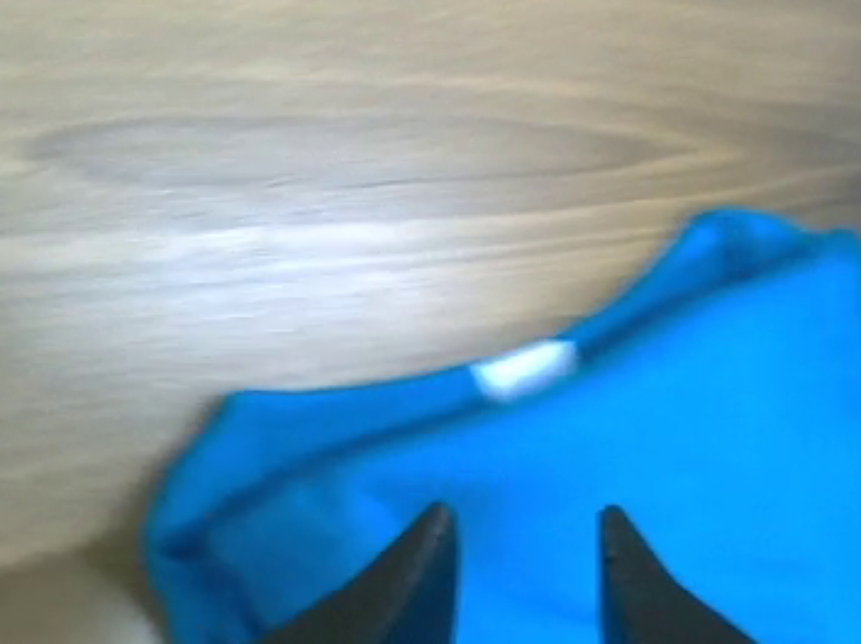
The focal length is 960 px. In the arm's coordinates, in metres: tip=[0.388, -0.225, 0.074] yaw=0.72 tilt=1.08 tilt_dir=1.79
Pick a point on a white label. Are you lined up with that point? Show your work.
White label: pixel (520, 372)
Where the gripper would land if it went straight down: (390, 509)
Error right in the image ~ 0.044 m
Error up in the image ~ 0.027 m
Image right, in the arm's axes = (cos(yaw), sin(yaw)) = (cos(0.72), sin(0.72)) = (0.752, 0.659)
Image up, in the arm's axes = (-sin(yaw), cos(yaw)) = (-0.659, 0.752)
Move = error right * image right + error up * image up = 0.044 * (0.752, 0.659) + 0.027 * (-0.659, 0.752) = (0.015, 0.049) m
Goal = tip + move = (0.388, -0.225) + (0.015, 0.049) = (0.403, -0.176) m
Distance to move = sqrt(0.015**2 + 0.049**2) = 0.051 m
Lined up (within 0.02 m)? 0.051 >= 0.02, so no
